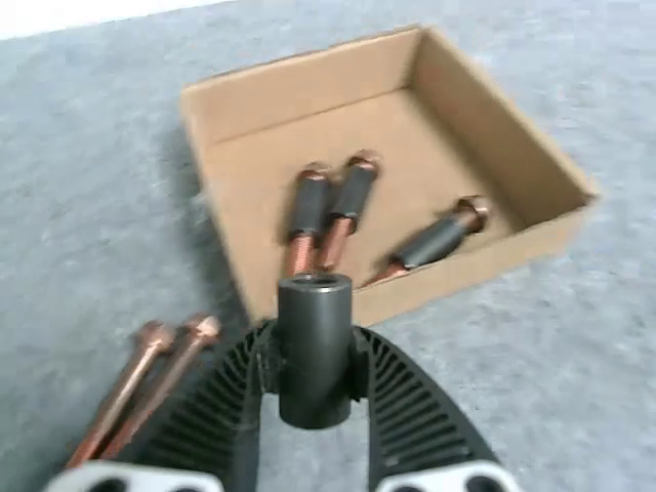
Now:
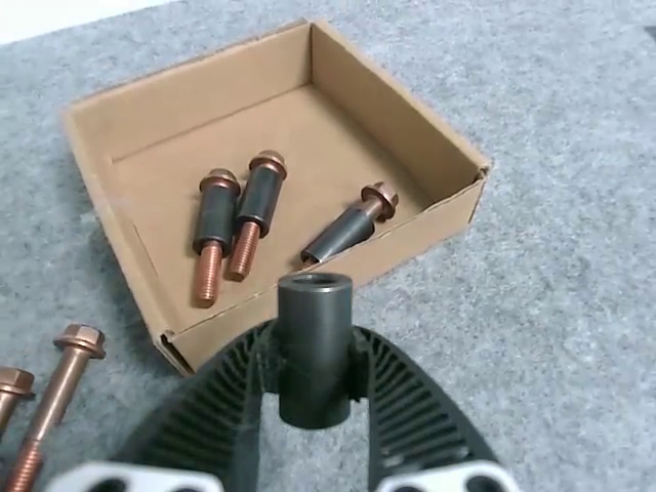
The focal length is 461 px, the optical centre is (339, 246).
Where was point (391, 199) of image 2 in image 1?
[483, 213]
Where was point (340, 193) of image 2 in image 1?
[431, 200]
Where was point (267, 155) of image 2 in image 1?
[364, 154]
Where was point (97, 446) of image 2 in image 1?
hidden
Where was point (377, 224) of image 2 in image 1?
[466, 237]
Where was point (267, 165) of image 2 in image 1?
[362, 165]
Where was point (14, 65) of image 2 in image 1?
[131, 40]
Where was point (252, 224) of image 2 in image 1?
[342, 221]
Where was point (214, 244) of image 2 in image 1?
[306, 236]
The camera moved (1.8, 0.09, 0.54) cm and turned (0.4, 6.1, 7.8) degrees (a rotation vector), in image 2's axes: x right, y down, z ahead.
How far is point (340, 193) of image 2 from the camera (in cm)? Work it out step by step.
Same point in image 1: (431, 200)
Lens distortion: small
Without the rotation = (431, 200) rotated by (-0.4, -6.1, -7.8) degrees = (374, 195)
Shift in x = 374 - 340 = 34 px
Pixels from centre = 374 - 339 = 35 px
Depth = (focal length * move right - pixels from centre * move ahead) / shift = (461 * 1.8 - 35 * 0.54) / 34 = (829.8 - 18.9) / 34 = 810.9 / 34 = 23.8 cm
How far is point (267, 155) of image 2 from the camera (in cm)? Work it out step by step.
Same point in image 1: (364, 154)
Lens distortion: small
Without the rotation = (364, 154) rotated by (-0.4, -6.1, -7.8) degrees = (303, 158)
Shift in x = 303 - 267 = 36 px
Pixels from centre = 303 - 339 = -36 px
Depth = (focal length * move right - pixels from centre * move ahead) / shift = (461 * 1.8 - (-36) * 0.54) / 36 = (829.8 - (-19.44)) / 36 = 849.24 / 36 = 23.6 cm
